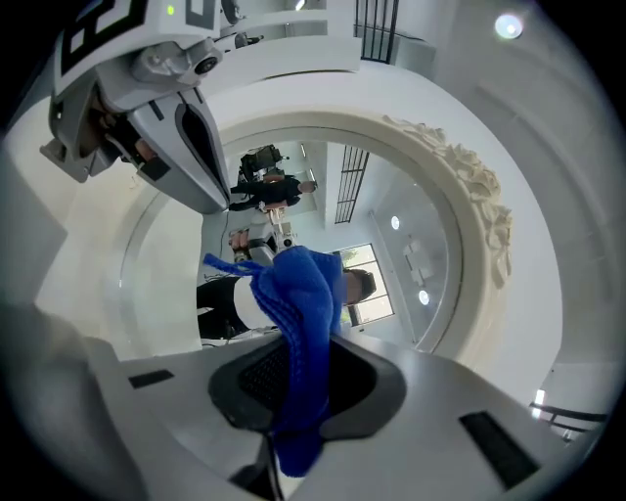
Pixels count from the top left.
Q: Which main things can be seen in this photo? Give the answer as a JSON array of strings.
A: ["blue cloth", "robot gripper", "robot arm", "mirror", "people", "window", "ceiling lights"]
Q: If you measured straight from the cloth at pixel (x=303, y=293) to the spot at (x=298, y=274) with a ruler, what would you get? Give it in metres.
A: roughly 0.012 m
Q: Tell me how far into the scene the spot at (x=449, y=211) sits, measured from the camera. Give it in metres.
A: Roughly 0.154 m from the viewpoint.
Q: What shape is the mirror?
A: The mirror is round.
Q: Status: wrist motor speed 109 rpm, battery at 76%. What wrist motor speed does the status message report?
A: The wrist motor speed is reported as 109 rpm.
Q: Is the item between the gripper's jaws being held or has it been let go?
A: Being held
